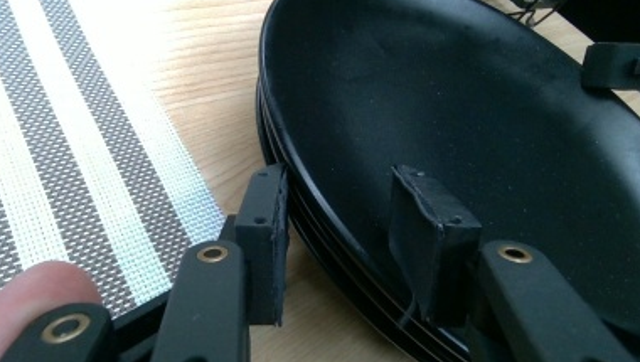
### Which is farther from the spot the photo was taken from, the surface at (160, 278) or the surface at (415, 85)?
surface at (415, 85)

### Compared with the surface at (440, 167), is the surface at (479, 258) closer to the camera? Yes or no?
yes

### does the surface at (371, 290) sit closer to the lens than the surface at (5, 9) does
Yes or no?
yes

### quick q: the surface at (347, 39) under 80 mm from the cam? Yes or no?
no

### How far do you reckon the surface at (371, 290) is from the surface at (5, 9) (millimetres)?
187

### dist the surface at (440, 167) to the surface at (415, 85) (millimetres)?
50

